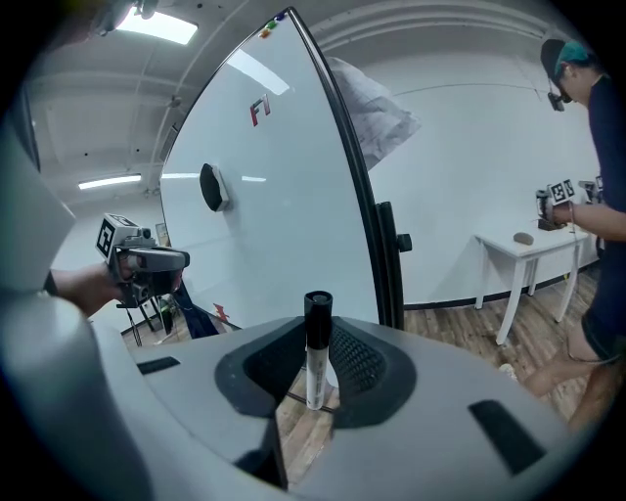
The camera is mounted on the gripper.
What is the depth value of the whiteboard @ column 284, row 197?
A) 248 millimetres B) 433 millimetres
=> A) 248 millimetres
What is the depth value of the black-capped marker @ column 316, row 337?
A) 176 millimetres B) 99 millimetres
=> B) 99 millimetres
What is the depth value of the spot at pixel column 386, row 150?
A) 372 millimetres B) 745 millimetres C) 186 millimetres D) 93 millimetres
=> C) 186 millimetres
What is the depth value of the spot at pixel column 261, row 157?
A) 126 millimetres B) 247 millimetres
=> B) 247 millimetres
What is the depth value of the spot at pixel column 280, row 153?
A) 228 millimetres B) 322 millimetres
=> A) 228 millimetres
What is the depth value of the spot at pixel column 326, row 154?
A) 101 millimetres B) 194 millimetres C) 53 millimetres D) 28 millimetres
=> B) 194 millimetres
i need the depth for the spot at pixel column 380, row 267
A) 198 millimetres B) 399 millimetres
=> A) 198 millimetres
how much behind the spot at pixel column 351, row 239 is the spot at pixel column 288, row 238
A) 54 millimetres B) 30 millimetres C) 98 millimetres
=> A) 54 millimetres
